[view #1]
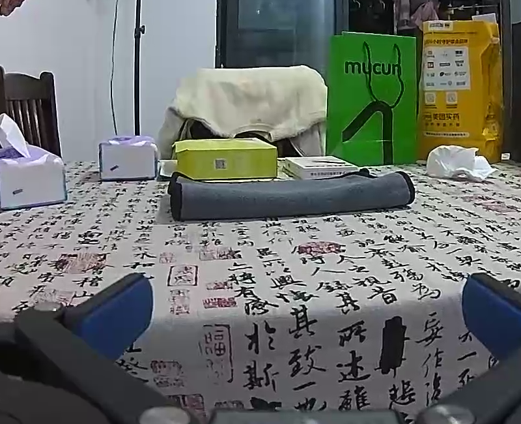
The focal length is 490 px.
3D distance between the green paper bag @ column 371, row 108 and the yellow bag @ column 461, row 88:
201 millimetres
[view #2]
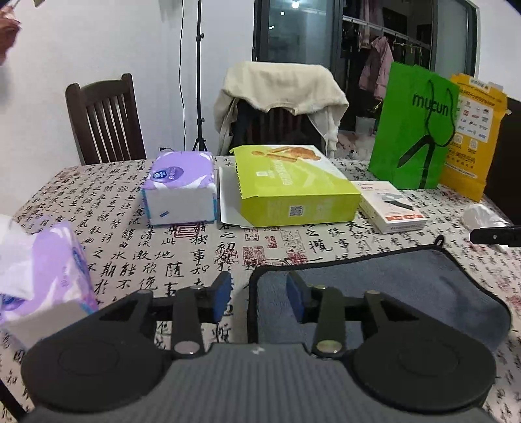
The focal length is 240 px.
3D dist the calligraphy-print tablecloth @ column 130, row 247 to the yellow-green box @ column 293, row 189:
231 millimetres
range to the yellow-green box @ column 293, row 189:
322 millimetres
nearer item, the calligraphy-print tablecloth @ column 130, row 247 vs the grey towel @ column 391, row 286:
the grey towel
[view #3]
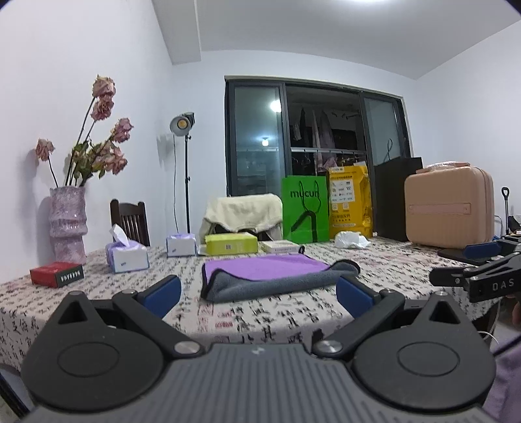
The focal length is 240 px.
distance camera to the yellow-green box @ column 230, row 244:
779 millimetres
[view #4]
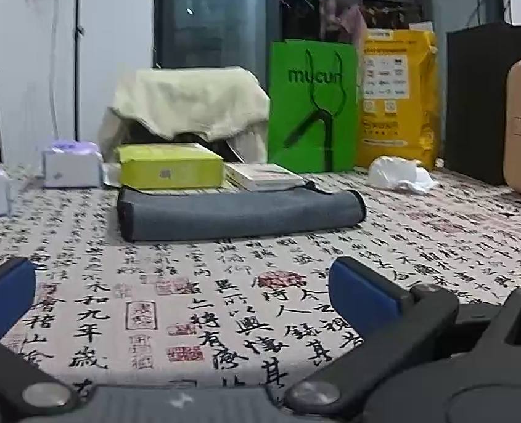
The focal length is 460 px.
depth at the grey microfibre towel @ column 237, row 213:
512 millimetres
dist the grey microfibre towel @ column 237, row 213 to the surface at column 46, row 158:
370 millimetres
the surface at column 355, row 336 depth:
306 millimetres
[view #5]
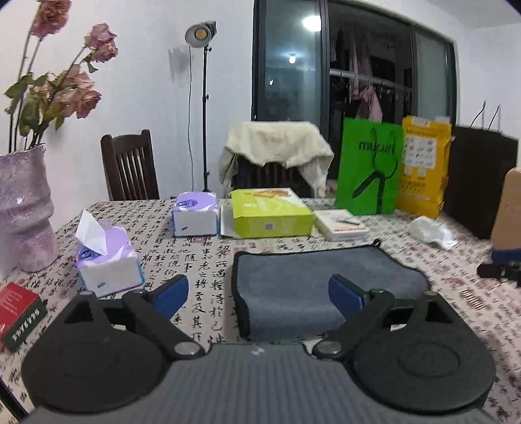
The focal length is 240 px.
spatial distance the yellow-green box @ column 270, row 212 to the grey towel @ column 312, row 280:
203 millimetres
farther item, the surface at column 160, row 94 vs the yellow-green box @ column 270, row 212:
the surface at column 160, row 94
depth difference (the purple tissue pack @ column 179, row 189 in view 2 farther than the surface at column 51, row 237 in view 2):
110 millimetres
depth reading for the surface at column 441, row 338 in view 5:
51 millimetres
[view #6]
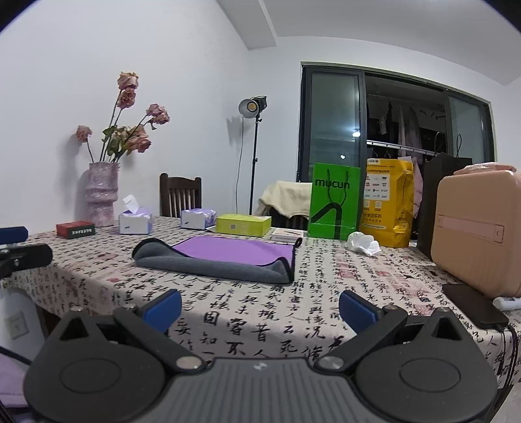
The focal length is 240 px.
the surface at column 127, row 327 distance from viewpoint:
68 millimetres
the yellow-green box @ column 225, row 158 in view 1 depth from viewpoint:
801 millimetres
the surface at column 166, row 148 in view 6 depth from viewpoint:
1247 millimetres
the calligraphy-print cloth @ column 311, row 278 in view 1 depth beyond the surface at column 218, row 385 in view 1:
58 millimetres
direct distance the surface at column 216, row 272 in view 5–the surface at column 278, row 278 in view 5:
108 millimetres
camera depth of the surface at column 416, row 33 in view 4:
886 millimetres
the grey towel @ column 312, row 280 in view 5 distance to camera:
353 millimetres
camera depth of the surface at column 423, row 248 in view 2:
287 millimetres
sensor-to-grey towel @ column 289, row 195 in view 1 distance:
552 millimetres
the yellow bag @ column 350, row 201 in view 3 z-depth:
951 millimetres
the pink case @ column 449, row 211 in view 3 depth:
531 millimetres
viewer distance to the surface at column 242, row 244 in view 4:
493 millimetres
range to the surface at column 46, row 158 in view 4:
683 millimetres
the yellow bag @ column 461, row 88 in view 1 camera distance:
927 millimetres
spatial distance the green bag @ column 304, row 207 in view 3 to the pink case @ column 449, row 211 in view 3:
547 millimetres
